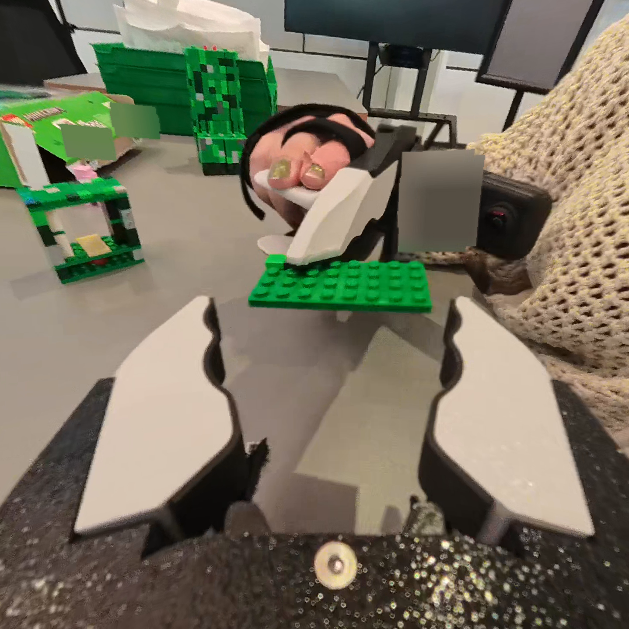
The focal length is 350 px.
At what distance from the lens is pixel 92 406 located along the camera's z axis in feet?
0.267

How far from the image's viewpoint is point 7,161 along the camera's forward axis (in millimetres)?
411

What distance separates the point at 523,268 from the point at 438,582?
11.85 inches

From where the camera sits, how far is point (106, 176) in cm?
49.1

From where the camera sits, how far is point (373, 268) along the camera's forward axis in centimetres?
14.0

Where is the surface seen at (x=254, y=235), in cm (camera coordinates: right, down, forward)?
(-6.2, -8.3, 38.0)

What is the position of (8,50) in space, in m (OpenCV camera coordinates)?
(-1.054, -0.917, 1.300)

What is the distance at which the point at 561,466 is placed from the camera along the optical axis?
6.4 cm

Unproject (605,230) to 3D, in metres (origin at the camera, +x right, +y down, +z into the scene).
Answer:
(0.145, -0.041, 0.167)

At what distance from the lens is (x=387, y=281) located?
0.433 ft

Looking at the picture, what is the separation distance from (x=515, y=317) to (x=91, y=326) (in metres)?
0.292

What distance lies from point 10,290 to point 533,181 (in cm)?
41.3

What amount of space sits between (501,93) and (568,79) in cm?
414.1

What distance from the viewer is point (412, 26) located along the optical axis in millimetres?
2393

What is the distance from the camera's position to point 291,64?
138.12 inches

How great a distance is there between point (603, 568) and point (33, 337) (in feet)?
0.971

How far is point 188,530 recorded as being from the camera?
0.218ft
